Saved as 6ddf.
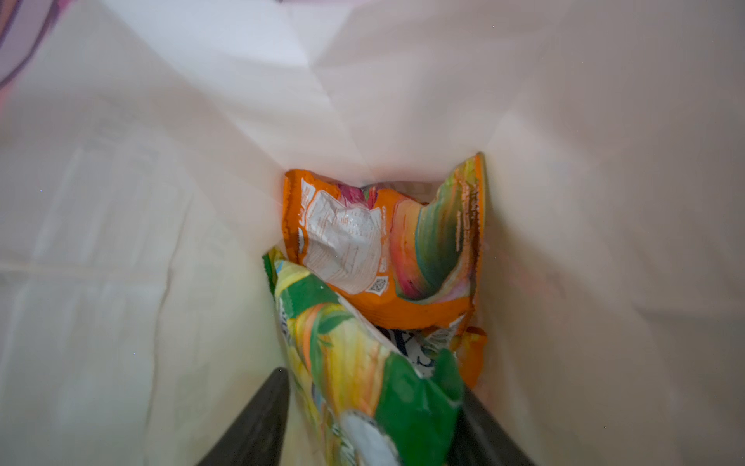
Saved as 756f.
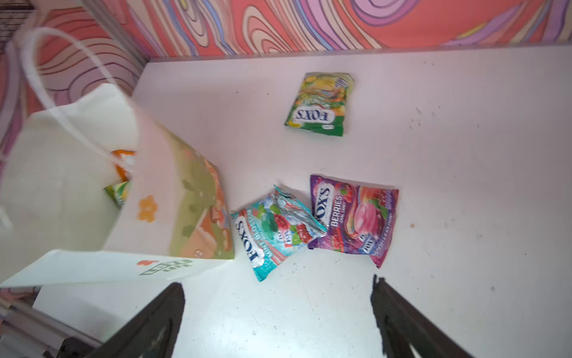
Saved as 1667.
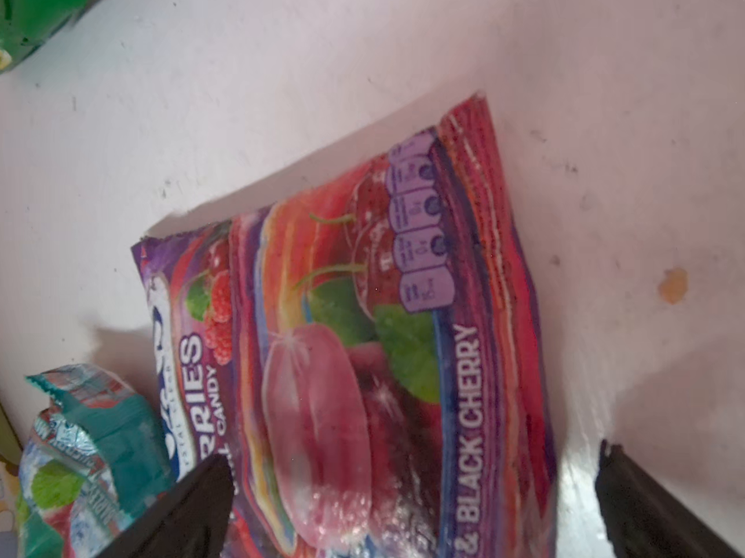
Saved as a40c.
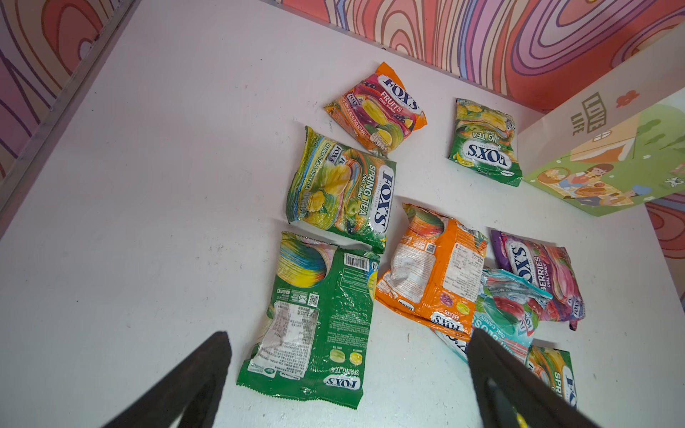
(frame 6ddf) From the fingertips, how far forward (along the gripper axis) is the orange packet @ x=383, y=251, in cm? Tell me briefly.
Approx. 7.6 cm.

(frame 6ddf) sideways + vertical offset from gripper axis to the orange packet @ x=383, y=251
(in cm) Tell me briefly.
1.7 cm to the right and 0.6 cm up.

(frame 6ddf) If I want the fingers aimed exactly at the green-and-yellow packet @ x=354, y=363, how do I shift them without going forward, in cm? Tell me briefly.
About 0.0 cm to the left and 1.4 cm up.

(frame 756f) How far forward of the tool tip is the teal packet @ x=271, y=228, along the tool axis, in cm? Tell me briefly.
Approximately 21.4 cm.

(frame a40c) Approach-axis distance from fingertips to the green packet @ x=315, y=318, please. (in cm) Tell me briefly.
Approx. 12.5 cm.

